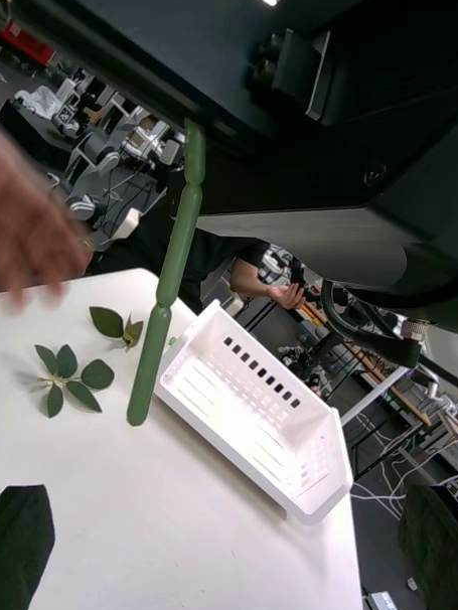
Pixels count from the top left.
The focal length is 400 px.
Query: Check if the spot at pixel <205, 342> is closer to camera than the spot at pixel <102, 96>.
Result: Yes.
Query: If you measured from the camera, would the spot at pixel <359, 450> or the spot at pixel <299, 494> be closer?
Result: The spot at pixel <299, 494>.
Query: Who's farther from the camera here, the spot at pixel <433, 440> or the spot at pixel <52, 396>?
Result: The spot at pixel <433, 440>.
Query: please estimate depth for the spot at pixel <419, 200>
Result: 8.0 centimetres.
